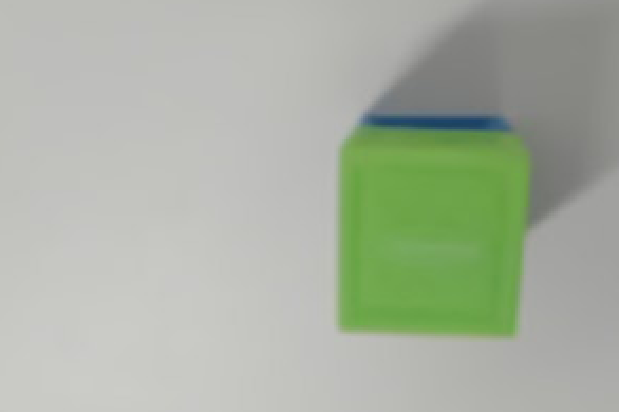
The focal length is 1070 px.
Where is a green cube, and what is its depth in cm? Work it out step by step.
Pixel: (432, 189)
Edge pixels: (344, 222), (525, 229)
Size in the image = sqrt((525 - 344)**2 + (229 - 222)**2) = 181 px
Actual size ~ 5.2 cm
Depth = focal length * actual size / size in the image = 1070 * 5.2 / 181 = 30.7 cm
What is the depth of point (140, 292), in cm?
41.9
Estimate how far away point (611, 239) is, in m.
0.410
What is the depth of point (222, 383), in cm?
42.9
